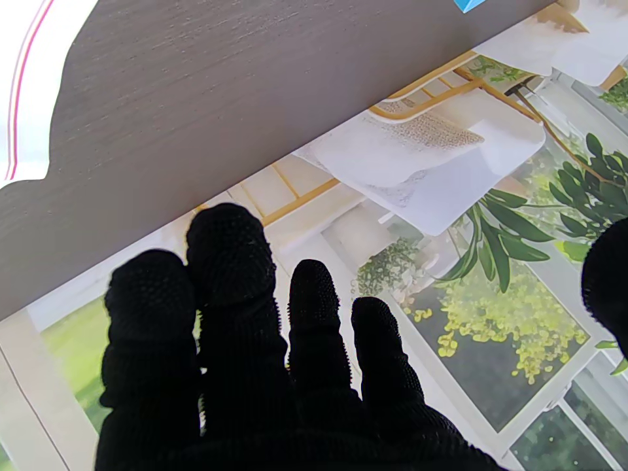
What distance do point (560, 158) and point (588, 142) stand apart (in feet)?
0.200

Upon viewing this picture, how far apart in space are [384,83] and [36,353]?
53.7 centimetres

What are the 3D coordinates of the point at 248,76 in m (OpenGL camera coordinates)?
(-0.050, 0.122, -0.274)

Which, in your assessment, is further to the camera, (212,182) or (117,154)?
(212,182)

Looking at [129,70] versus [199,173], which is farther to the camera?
[199,173]

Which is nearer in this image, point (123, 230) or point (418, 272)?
point (123, 230)

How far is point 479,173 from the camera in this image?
19.81 inches

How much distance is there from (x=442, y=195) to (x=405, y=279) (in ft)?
0.431

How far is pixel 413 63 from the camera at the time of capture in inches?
19.18

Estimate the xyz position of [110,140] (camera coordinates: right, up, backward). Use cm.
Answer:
(-13.6, 6.4, -23.7)

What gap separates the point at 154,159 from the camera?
296 millimetres

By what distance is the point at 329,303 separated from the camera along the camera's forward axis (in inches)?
5.62

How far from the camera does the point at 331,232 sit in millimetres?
464

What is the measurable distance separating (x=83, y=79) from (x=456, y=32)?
479 mm

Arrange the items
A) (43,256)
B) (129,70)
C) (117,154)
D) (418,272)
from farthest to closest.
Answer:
(418,272)
(43,256)
(117,154)
(129,70)

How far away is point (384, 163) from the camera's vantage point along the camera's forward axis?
503 mm

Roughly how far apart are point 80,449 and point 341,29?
0.488 metres

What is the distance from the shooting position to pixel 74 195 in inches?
10.58

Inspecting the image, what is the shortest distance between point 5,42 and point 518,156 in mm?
565

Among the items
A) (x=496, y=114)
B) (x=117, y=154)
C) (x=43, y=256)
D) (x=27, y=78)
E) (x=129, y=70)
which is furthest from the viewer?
(x=496, y=114)

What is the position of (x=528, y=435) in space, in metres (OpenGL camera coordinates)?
(0.241, -0.225, -0.400)

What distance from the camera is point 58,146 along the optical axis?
0.211 meters

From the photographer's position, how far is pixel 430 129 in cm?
52.9
